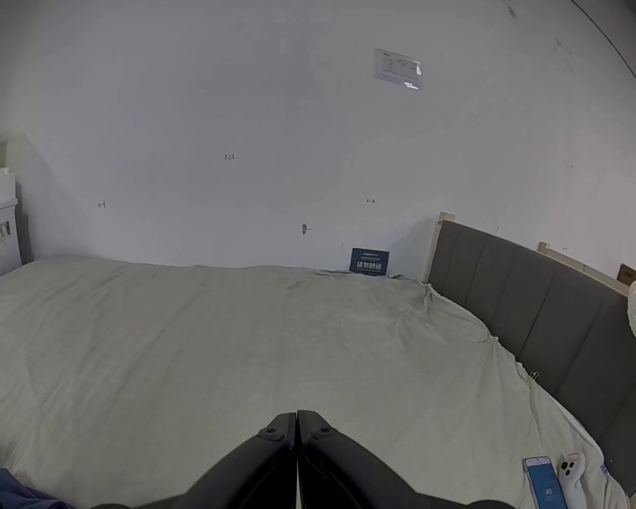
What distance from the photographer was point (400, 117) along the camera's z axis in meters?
1.061

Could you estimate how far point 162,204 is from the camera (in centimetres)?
103.9

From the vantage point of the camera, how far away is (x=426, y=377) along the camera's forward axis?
1.638 ft

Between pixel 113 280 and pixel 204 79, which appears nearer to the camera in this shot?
pixel 113 280

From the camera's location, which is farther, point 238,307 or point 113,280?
point 113,280

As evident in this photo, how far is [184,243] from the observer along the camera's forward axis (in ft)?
3.580

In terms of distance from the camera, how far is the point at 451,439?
341 mm

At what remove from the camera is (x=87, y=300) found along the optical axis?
0.625m

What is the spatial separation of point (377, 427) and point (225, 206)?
3.238ft

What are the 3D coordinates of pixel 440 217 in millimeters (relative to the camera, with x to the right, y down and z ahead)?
(545, -177, 1127)

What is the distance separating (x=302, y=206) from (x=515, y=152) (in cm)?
116.3

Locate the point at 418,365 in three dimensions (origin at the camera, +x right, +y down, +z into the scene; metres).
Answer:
(0.227, 0.238, 0.537)

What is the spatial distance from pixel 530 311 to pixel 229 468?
0.753m

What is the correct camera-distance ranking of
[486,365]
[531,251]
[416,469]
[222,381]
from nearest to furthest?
[416,469] → [222,381] → [486,365] → [531,251]

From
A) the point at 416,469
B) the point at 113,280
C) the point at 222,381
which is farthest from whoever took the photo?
the point at 113,280

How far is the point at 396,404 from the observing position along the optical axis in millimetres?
422

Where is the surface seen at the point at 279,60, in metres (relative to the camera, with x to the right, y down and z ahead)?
(-0.142, -0.821, 0.947)

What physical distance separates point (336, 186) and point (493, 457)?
103.9 cm

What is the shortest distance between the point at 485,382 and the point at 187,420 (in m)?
0.598

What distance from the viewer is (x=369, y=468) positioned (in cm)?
5.8

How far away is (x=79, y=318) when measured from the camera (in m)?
0.521

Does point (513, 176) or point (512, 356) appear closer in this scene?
point (512, 356)

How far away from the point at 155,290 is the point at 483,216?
4.797ft
